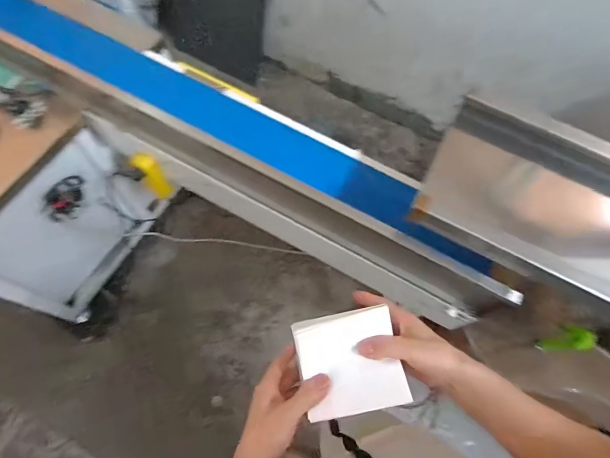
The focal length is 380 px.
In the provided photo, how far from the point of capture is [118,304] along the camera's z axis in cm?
149.6

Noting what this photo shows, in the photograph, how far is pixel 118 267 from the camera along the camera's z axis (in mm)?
1441

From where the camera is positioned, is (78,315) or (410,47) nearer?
(78,315)

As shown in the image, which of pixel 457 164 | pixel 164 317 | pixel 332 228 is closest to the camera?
pixel 332 228

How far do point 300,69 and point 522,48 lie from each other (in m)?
0.95

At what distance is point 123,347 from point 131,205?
600mm

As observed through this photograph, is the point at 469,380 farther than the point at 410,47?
No

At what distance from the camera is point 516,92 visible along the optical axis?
5.103 feet

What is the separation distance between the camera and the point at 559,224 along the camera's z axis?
176.1cm

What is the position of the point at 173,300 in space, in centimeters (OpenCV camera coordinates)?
(-55.2, 29.9, 158.2)

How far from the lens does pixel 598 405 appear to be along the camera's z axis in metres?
0.94

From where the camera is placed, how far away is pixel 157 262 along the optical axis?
1.54 meters

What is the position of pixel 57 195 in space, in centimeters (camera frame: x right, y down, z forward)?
(-67.8, -9.1, 103.1)

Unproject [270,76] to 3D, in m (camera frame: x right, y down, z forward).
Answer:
(-0.174, -0.769, 1.901)

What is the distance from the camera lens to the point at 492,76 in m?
1.54

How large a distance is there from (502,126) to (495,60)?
91.8 centimetres

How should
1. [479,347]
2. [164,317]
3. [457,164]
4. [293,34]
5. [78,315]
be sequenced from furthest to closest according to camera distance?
[457,164] > [293,34] > [164,317] > [78,315] > [479,347]

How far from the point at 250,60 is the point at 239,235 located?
34.31 inches

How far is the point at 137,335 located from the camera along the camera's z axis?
1.55 metres

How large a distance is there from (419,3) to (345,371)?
1.54 metres

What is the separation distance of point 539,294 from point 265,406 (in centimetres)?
66.2

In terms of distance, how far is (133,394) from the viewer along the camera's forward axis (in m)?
1.55

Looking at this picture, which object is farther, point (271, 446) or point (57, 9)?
point (57, 9)
